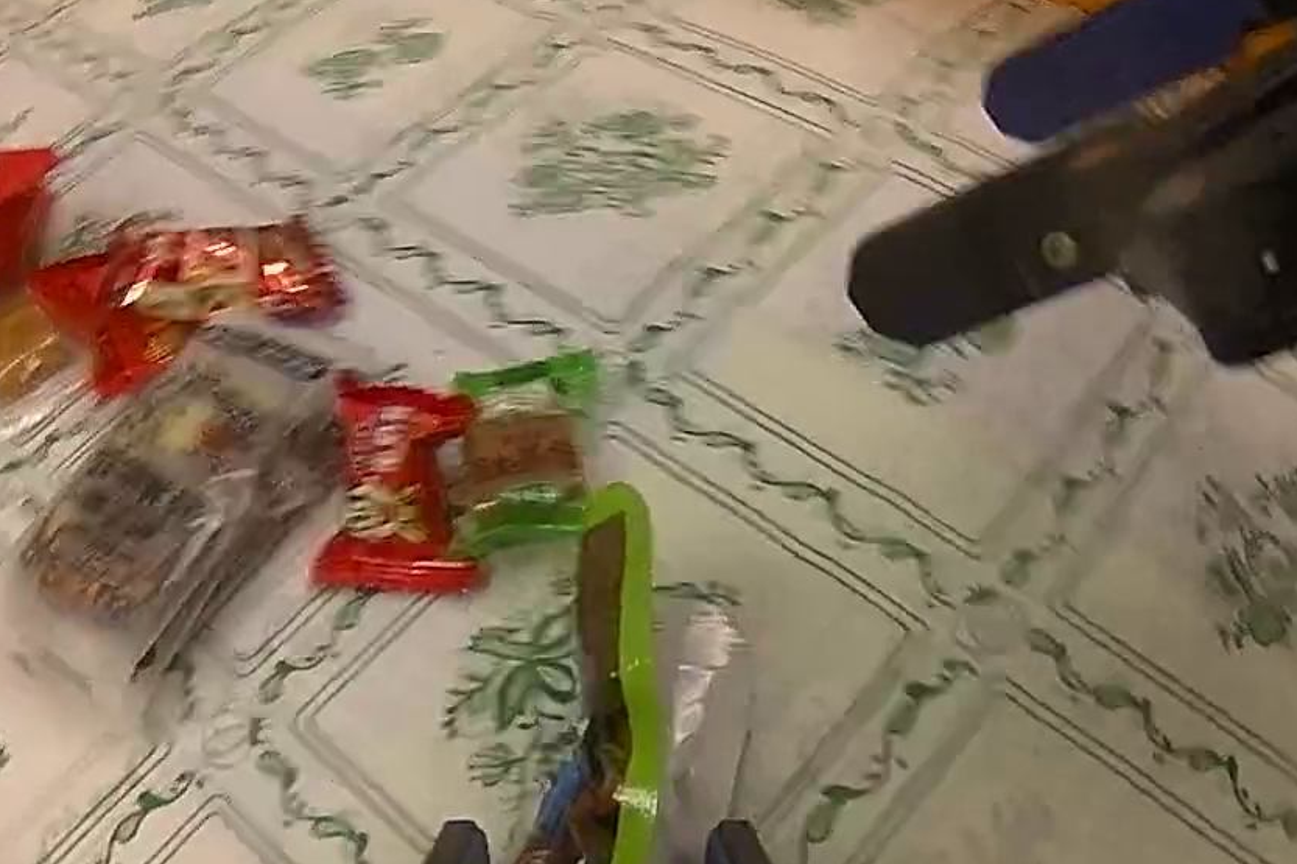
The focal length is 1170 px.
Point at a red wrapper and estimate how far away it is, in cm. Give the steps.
Position in the image: (394, 536)
Edges: (395, 588), (422, 389)
Size in the image = √((422 - 395)² + (588 - 389)²) = 201 px
Physical size ≈ 3.6 cm
Depth = focal length · physical size / size in the image = 1170 · 3.6 / 201 = 21.0 cm
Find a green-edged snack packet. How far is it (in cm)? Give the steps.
Position in the image: (523, 480)
Edges: (460, 452), (582, 454)
Size in the image = √((582 - 460)² + (454 - 452)²) = 122 px
Physical size ≈ 2.2 cm
Depth = focal length · physical size / size in the image = 1170 · 2.2 / 122 = 21.1 cm
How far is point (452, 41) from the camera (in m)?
0.302
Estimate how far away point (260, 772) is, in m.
0.194
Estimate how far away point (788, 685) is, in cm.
19.5
